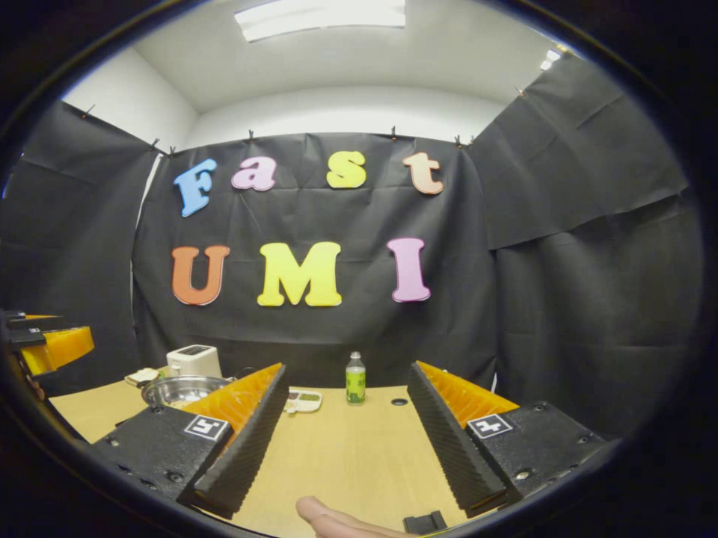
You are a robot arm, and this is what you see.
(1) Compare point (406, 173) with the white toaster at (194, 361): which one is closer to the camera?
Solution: The white toaster at (194, 361)
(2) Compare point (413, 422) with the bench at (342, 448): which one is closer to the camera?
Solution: The bench at (342, 448)
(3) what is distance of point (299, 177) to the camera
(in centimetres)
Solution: 109.0 centimeters
